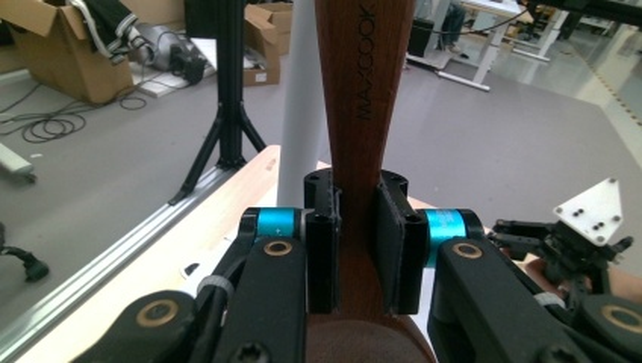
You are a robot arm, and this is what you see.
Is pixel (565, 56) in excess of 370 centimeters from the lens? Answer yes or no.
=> yes
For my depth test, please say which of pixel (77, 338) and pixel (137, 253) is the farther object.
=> pixel (137, 253)
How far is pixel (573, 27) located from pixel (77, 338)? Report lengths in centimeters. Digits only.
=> 698
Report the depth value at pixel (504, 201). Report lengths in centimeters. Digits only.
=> 177
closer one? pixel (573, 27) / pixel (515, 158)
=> pixel (515, 158)
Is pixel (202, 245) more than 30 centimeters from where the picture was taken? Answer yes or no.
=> yes
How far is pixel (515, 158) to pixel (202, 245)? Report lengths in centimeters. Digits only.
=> 225
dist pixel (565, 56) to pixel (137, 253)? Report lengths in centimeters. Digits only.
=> 606
